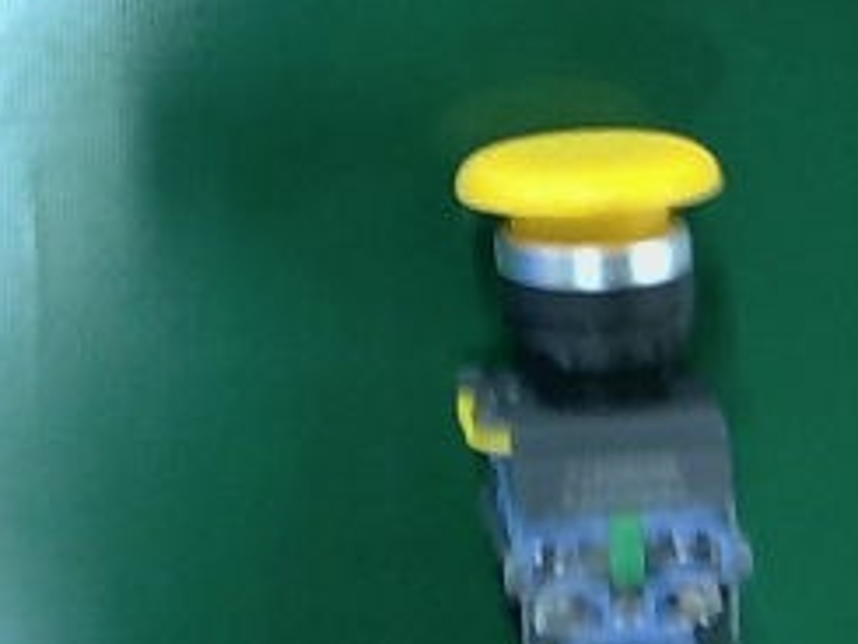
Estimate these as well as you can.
**Question:** Any idea how wide the yellow button at column 590, row 183 is? Use m. No need to be exact. Answer in JSON.
**Answer:** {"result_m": 0.02}

**Question:** Longest visible extent of the yellow button at column 590, row 183? Use m. No need to be exact. Answer in JSON.
**Answer:** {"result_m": 0.04}

**Question:** Depth of the yellow button at column 590, row 183 from the viewer? Use m. No need to be exact. Answer in JSON.
**Answer:** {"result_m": 0.26}

